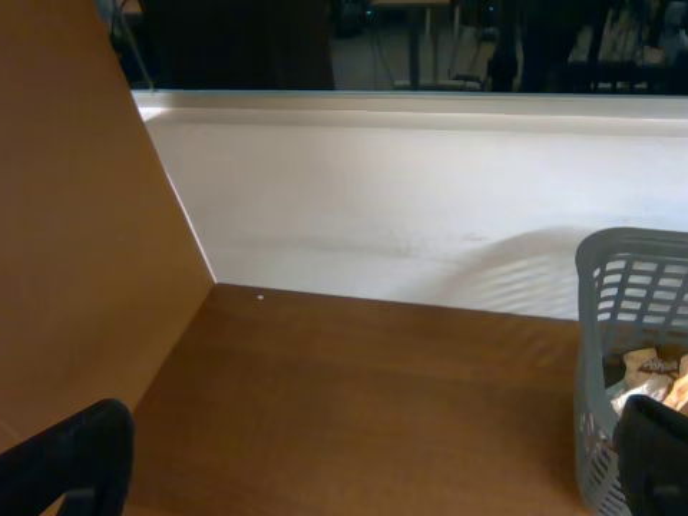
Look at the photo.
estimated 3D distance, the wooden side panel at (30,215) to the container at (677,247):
0.775 meters
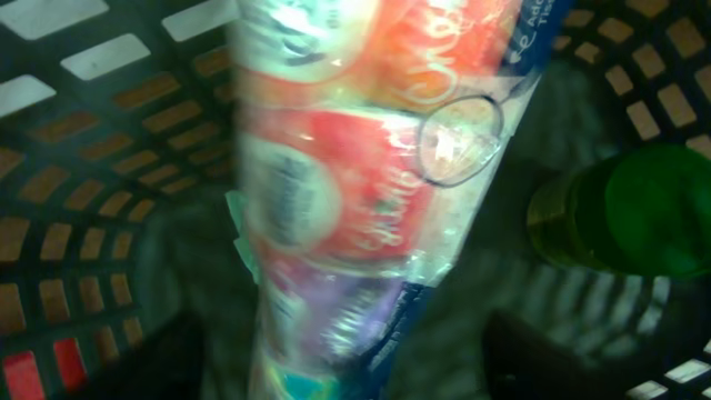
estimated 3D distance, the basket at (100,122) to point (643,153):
0.253 meters
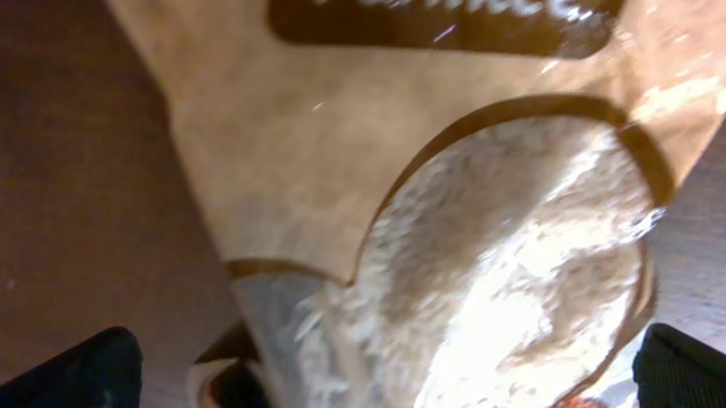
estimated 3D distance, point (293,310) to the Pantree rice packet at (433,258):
0.032 meters
